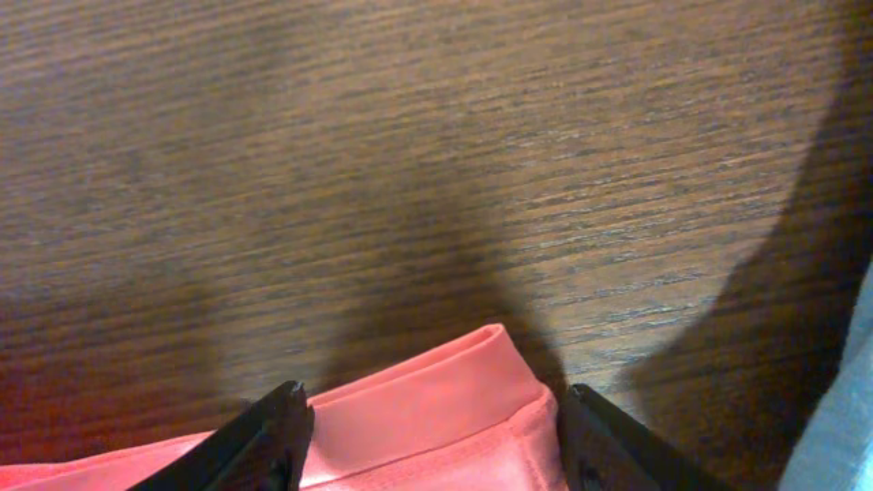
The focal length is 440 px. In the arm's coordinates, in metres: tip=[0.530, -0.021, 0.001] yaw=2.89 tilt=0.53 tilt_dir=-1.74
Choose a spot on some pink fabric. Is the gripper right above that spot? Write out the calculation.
Pink fabric: pixel (438, 424)
Spot straight below the gripper: (432, 401)
Offset right in the image: about 0.001 m
Offset up in the image: about -0.006 m
Image right, in the arm's axes = (cos(yaw), sin(yaw)) = (cos(2.89), sin(2.89)) = (-0.969, 0.249)
Image up, in the arm's axes = (-sin(yaw), cos(yaw)) = (-0.249, -0.969)
Move = offset right * image right + offset up * image up = 0.001 * (-0.969, 0.249) + (-0.006) * (-0.249, -0.969) = (0.001, 0.006) m
Target = tip + move = (0.530, -0.021) + (0.001, 0.006) = (0.531, -0.015) m
Length of the move = sqrt(0.001^2 + 0.006^2) = 0.006 m
Lined up (within 0.02 m)? 0.006 < 0.02, so yes
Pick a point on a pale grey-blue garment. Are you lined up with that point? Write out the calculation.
Pale grey-blue garment: pixel (832, 457)
Spot straight below the gripper: (432, 401)
Offset right in the image: about 0.069 m
Offset up in the image: about -0.003 m
Image right, in the arm's axes = (cos(yaw), sin(yaw)) = (cos(2.89), sin(2.89)) = (-0.969, 0.249)
Image up, in the arm's axes = (-sin(yaw), cos(yaw)) = (-0.249, -0.969)
Move = offset right * image right + offset up * image up = 0.069 * (-0.969, 0.249) + (-0.003) * (-0.249, -0.969) = (-0.066, 0.020) m
Target = tip + move = (0.530, -0.021) + (-0.066, 0.020) = (0.464, -0.001) m
Length of the move = sqrt((-0.066)^2 + 0.020^2) = 0.069 m
Lined up (within 0.02 m)? 0.069 >= 0.02, so no
